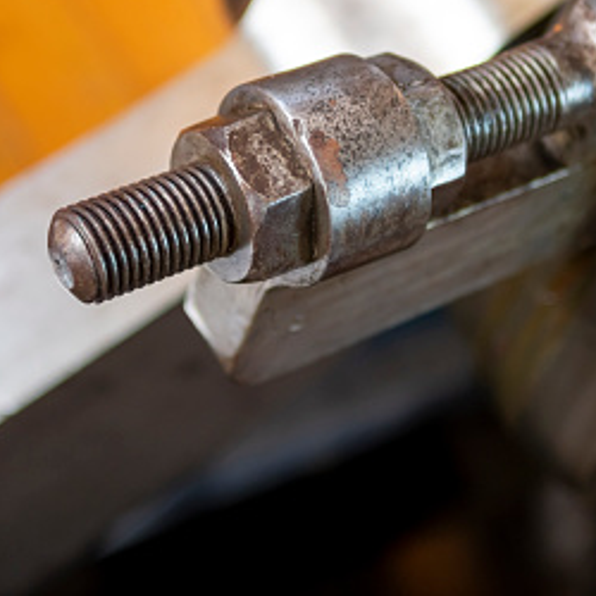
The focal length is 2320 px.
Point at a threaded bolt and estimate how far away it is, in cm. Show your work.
Pixel: (203, 203)
Edge pixels: (56, 265), (575, 79)
Size in pixels = √((575 - 56)² + (265 - 79)²) = 551 px
Physical size ≈ 11.8 cm
Distance from the camera = focal length · physical size / size in pixels = 2320 · 11.8 / 551 = 49.7 cm
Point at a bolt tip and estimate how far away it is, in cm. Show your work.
Pixel: (72, 258)
Edge pixels: (56, 215), (89, 301)
Size in pixels = √((89 - 56)² + (301 - 215)²) = 92 px
Physical size ≈ 2.0 cm
Distance from the camera = focal length · physical size / size in pixels = 2320 · 2.0 / 92 = 50.4 cm
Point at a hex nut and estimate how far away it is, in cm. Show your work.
Pixel: (256, 194)
Edge pixels: (225, 118), (284, 272)
Size in pixels = √((284 - 225)² + (272 - 118)²) = 165 px
Physical size ≈ 3.5 cm
Distance from the camera = focal length · physical size / size in pixels = 2320 · 3.5 / 165 = 49.2 cm
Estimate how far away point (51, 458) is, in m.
0.64
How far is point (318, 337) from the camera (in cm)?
56.8
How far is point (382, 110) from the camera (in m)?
0.50
